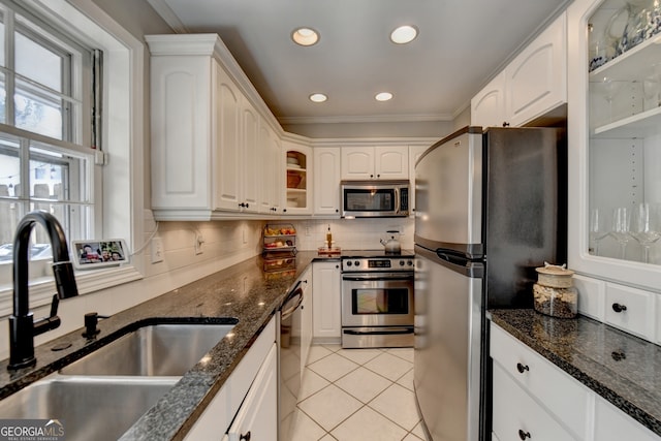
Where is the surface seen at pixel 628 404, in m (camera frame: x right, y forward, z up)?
(0.66, 0.58, -0.41)

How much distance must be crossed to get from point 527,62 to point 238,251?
7.88 feet

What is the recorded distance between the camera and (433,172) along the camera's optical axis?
1481 millimetres

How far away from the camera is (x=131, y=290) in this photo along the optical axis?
124cm

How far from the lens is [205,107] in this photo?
1384 millimetres

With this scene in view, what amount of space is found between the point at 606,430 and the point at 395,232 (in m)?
2.62

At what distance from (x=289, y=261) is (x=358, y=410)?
1283mm

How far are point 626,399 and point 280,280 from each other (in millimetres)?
1519

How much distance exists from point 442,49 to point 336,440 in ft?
8.72

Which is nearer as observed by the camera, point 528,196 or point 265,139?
point 528,196

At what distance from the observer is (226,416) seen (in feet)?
2.38

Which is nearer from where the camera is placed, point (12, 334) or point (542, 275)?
point (12, 334)

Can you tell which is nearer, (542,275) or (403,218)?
(542,275)

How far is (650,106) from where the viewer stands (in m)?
0.95

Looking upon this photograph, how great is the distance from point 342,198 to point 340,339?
1507 millimetres

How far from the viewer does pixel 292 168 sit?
9.71ft

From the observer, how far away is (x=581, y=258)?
1.05 metres

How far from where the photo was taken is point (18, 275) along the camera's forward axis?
658 mm

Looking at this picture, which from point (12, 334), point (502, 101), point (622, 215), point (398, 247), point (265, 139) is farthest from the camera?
point (398, 247)

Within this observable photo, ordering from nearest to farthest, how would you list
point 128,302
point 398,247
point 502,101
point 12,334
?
point 12,334 → point 128,302 → point 502,101 → point 398,247

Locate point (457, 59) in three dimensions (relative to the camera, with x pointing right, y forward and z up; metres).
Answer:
(0.97, 2.01, 1.23)

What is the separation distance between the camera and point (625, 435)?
2.00 ft

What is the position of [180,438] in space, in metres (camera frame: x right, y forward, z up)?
(-0.28, 0.50, -0.41)
